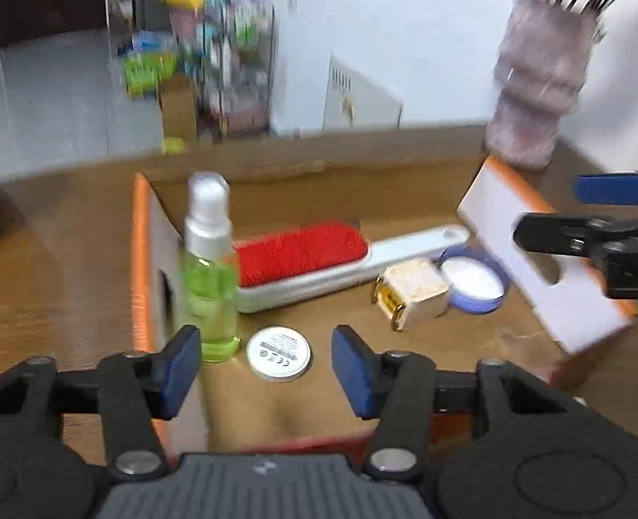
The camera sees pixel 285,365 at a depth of 28.0 centimeters.
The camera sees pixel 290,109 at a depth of 183.1 centimeters.
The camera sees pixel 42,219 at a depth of 35.9 centimeters.
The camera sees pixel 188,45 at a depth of 215.6 centimeters.
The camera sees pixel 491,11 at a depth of 78.8 centimeters.
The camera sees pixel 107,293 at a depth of 30.9 centimeters.
